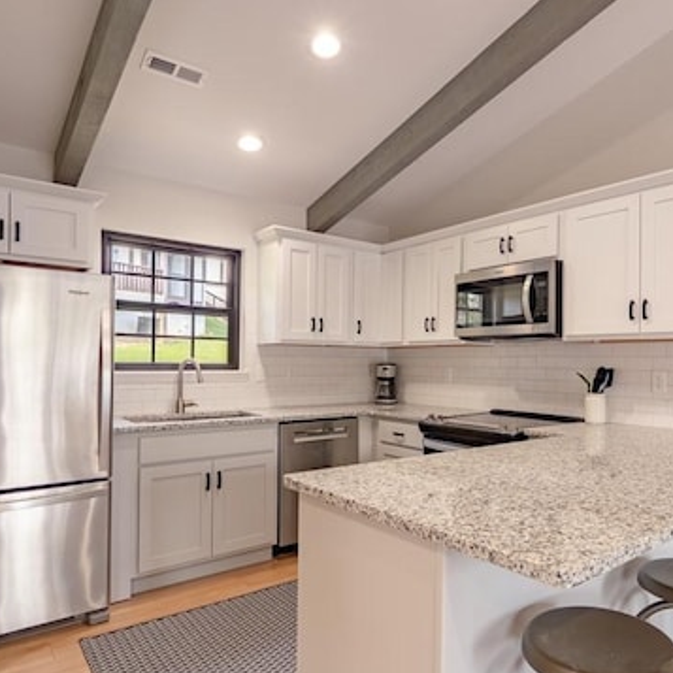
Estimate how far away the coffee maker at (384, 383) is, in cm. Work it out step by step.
Opposite edges: (385, 362), (385, 404)
Physical size ≈ 36.0 cm
Size in pixels = 404 − 362 = 42 px
Focal length ≈ 560 px
Depth = focal length × physical size ÷ size in pixels = 560 × 36.0 ÷ 42 = 480.0 cm
